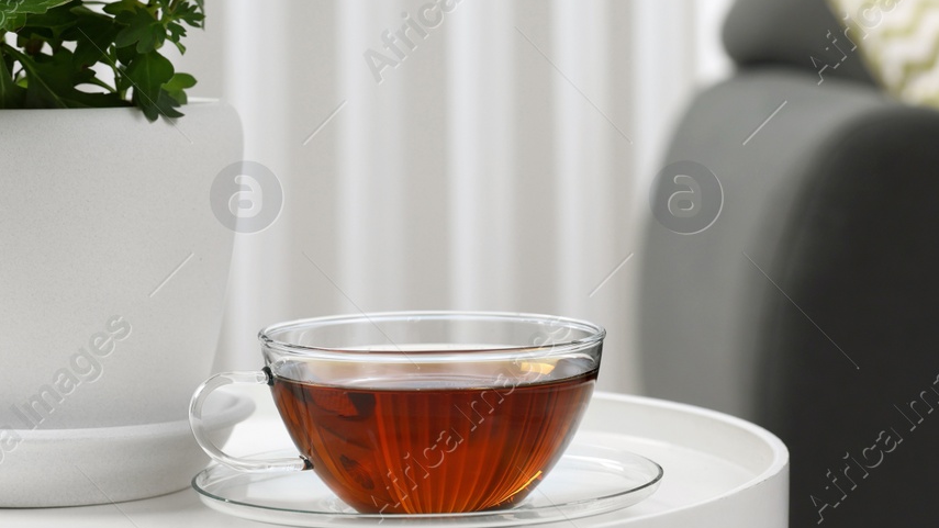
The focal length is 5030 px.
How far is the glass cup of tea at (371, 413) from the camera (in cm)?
159.8
